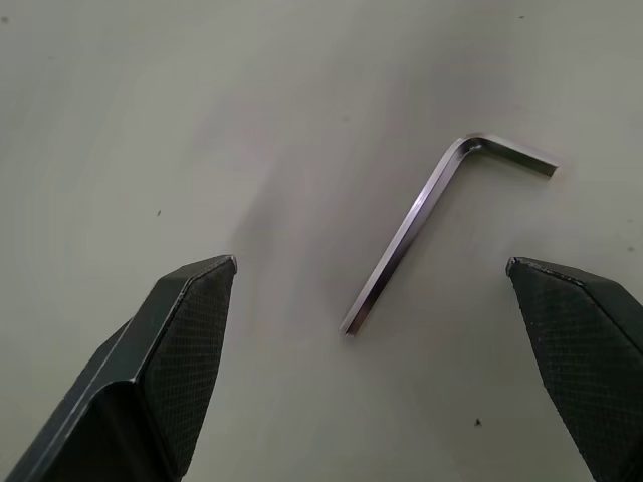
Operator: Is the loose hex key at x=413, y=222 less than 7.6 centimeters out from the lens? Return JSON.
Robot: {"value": false}
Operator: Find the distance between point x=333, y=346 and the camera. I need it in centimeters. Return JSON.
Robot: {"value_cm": 11.8}
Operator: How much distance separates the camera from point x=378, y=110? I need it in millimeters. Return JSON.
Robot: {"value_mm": 129}
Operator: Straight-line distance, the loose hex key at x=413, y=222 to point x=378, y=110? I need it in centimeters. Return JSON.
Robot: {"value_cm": 3.9}
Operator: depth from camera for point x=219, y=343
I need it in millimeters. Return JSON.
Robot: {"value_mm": 90}
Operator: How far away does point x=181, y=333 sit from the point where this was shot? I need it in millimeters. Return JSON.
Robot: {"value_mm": 68}
